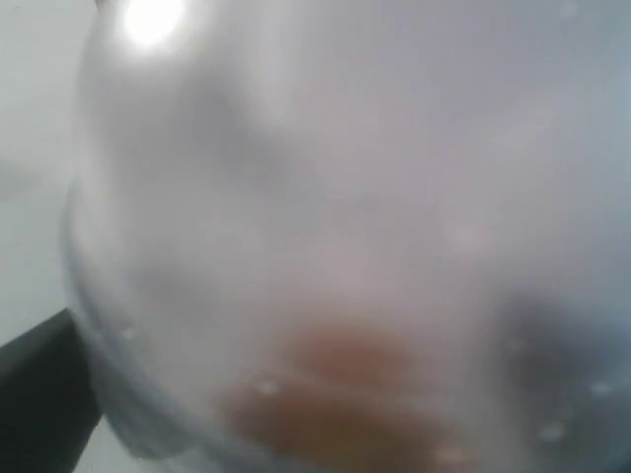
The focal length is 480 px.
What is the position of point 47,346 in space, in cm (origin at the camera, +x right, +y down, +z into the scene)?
(-4.9, 2.4, 9.0)

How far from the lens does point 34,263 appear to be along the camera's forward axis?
269mm

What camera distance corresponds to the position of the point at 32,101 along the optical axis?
0.434 metres

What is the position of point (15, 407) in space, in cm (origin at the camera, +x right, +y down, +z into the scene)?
(-4.9, 3.1, 8.0)

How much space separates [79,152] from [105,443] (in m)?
0.238

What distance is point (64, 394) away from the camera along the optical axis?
9.5cm

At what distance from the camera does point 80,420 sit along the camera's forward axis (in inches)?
3.99

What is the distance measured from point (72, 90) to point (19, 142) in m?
0.098

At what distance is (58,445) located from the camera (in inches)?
3.71

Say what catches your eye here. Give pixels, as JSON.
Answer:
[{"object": "cup", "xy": [345, 246]}]

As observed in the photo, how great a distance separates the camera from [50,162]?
0.353m

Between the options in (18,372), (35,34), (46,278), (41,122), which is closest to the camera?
(18,372)

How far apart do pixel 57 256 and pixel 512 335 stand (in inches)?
9.70

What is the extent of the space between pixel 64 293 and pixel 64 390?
177 mm

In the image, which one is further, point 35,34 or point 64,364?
point 35,34

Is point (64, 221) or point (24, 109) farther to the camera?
point (24, 109)

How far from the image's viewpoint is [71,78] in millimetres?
474

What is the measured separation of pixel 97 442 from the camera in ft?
0.627
